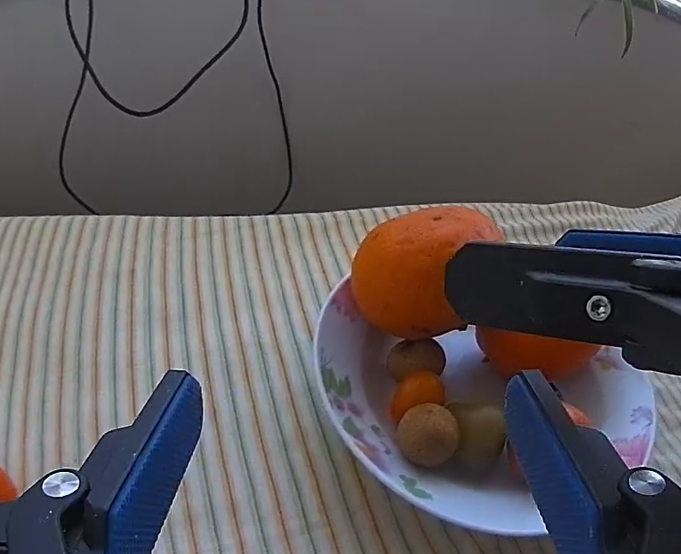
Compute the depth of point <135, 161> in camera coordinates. 19.0 inches.
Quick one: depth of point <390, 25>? 18.0 inches.
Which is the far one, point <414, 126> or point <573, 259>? Point <414, 126>.
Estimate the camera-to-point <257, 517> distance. 7.8 inches.
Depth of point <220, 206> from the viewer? 21.6 inches.
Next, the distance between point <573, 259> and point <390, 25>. 16.9 inches.
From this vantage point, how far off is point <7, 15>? 13.7 inches.
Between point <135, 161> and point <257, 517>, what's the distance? 15.5 inches.
